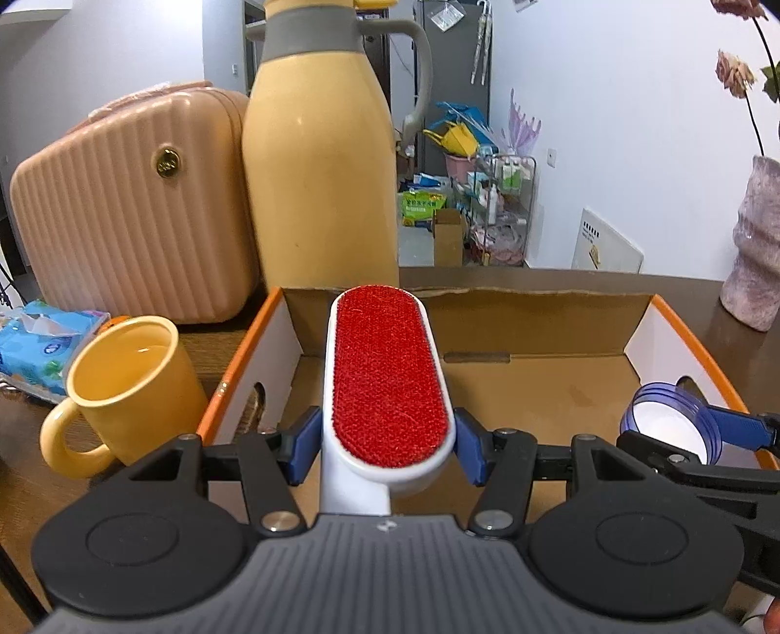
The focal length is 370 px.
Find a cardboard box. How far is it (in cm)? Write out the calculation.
Location: (448, 221)
Edge pixels: (433, 237), (463, 237)
Apparent size = 463 - 433 = 30 px
Physical size ≈ 16.4 cm
Depth = focal length * physical size / apparent size = 370 * 16.4 / 30 = 202.3 cm
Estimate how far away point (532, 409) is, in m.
0.256
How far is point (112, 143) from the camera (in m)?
0.218
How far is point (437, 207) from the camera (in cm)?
243.0
